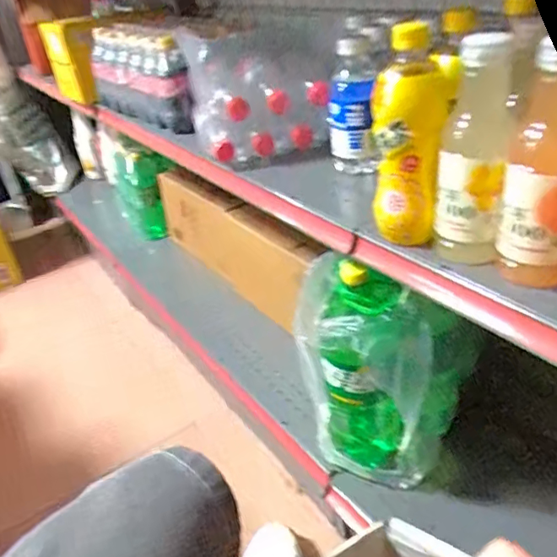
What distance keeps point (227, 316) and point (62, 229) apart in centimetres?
83.1

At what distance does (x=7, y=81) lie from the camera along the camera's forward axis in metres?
1.77

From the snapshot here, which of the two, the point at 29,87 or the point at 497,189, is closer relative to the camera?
the point at 497,189

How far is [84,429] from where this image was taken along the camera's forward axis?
1313 mm

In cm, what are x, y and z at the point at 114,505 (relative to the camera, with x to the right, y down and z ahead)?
(-11.3, 15.6, 35.2)

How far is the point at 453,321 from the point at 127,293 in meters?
1.02

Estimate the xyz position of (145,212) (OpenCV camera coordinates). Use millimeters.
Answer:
(-377, -188, 1450)

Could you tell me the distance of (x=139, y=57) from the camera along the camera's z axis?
3.494ft

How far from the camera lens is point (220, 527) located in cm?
36.7

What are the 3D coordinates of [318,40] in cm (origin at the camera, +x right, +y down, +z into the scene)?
(6.2, -36.8, 79.0)

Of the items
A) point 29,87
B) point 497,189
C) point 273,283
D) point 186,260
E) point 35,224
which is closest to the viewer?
point 497,189

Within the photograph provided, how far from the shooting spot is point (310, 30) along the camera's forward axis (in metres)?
0.80

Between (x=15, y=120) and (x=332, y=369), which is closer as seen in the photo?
(x=332, y=369)

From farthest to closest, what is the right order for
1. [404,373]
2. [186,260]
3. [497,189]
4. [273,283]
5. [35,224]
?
[35,224] > [186,260] > [273,283] > [404,373] > [497,189]

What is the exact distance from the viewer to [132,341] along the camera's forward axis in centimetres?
142.0

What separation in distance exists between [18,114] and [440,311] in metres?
1.81

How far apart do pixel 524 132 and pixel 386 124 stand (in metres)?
0.12

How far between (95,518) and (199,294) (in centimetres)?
125.1

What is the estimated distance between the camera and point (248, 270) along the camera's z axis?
4.431 ft

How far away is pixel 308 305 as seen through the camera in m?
0.75

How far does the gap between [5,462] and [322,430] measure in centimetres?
91.2

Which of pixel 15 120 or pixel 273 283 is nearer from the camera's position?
pixel 273 283

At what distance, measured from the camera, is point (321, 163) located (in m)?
0.76
